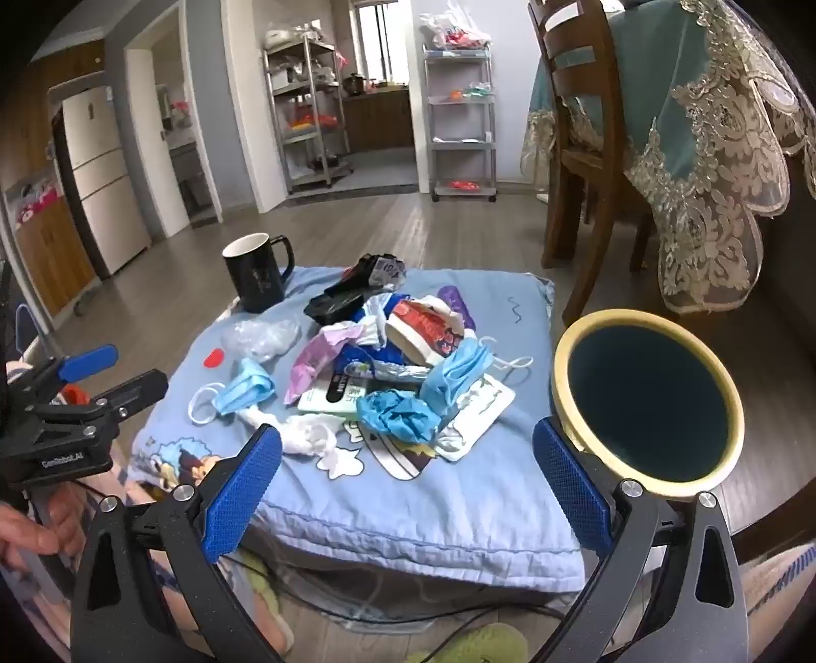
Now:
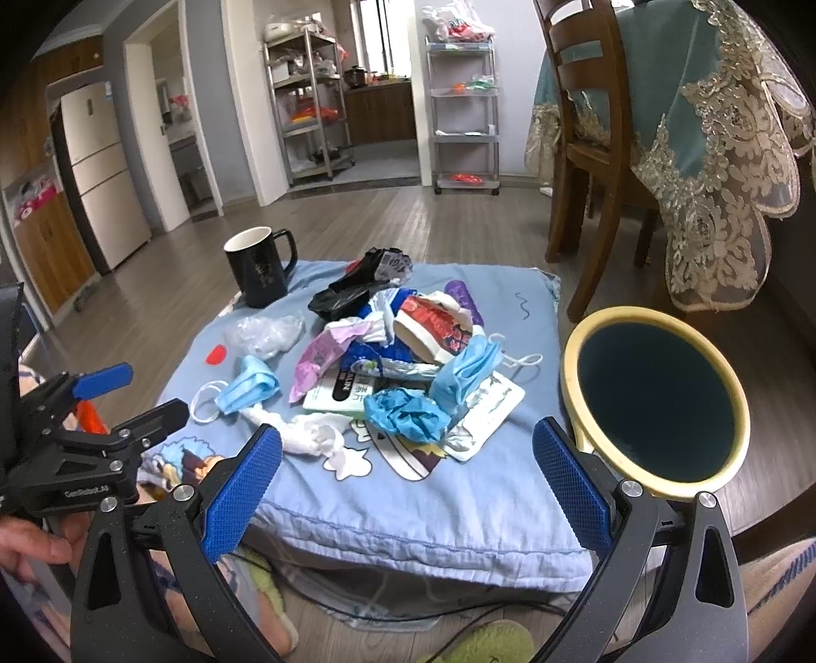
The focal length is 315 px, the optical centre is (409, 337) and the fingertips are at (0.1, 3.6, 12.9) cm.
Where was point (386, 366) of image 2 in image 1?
[378, 368]
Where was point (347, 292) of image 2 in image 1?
[342, 297]
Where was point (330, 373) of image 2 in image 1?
[324, 375]
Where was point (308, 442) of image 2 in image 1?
[302, 442]
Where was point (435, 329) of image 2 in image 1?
[427, 332]
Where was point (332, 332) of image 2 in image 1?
[326, 335]
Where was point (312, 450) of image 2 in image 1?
[305, 449]
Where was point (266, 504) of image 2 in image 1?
[261, 502]
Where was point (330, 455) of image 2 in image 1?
[323, 454]
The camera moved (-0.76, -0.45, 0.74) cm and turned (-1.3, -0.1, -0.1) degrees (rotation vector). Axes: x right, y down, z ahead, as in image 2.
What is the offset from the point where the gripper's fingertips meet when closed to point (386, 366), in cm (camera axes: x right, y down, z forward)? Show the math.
Match in image 1: (378, 368)
Lens distortion: small
Corrected for the turn = (378, 368) rotated by (1.3, 0.1, 0.1) degrees = (379, 361)
Parallax in x = 379 - 386 = -7 px, too small to triangulate
Depth ~ 29.9 cm
Right of the camera = (x - centre x) * depth / focal length = (386 - 409) * 29.9 / 315 = -2.2 cm
Down from the camera = (y - centre y) * depth / focal length = (366 - 337) * 29.9 / 315 = 2.8 cm
From the fingertips = (right, down, depth) - fingertips = (-2.2, 2.8, 29.9) - (0.1, 3.6, 12.9) = (-2.3, -0.8, 17.0) cm
Would the fingertips close on that exact spot? no
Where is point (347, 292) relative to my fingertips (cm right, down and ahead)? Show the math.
Match in image 1: (342, 297)
Lens distortion: small
Corrected for the turn = (342, 297) rotated by (1.3, 0.1, 0.1) degrees = (342, 290)
Parallax in x = 342 - 347 = -5 px, too small to triangulate
Depth ~ 36.3 cm
Right of the camera = (x - centre x) * depth / focal length = (347 - 409) * 36.3 / 315 = -7.1 cm
Down from the camera = (y - centre y) * depth / focal length = (292 - 337) * 36.3 / 315 = -5.2 cm
From the fingertips = (right, down, depth) - fingertips = (-7.1, -5.2, 36.3) - (0.1, 3.6, 12.9) = (-7.2, -8.8, 23.4) cm
Would the fingertips close on that exact spot? no
